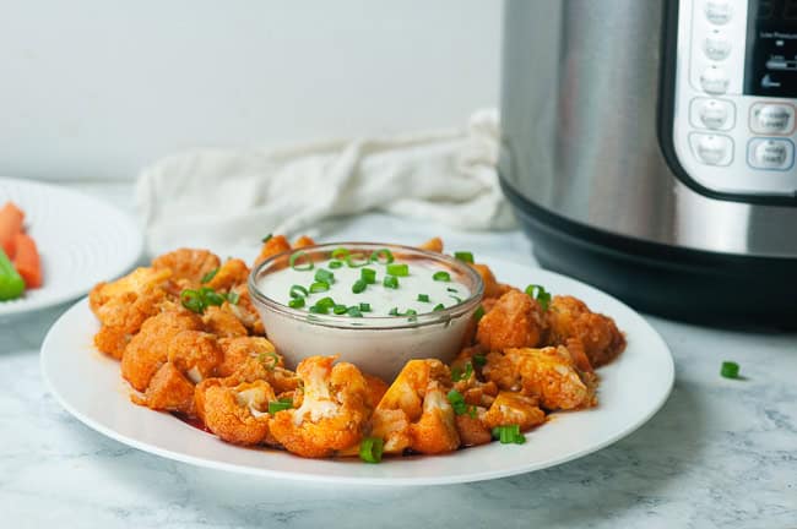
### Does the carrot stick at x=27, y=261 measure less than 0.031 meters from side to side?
yes

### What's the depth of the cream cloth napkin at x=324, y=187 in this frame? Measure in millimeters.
That's 1106 millimeters.

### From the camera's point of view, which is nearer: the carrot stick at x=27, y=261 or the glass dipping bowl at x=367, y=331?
The glass dipping bowl is in front.

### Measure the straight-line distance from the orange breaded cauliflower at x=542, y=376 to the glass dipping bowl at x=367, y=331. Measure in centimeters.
They're about 7.5 centimeters apart.

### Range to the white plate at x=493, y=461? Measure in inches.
That's 27.5 inches.

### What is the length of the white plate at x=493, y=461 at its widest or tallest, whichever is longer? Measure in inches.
Maybe 9.4 inches.

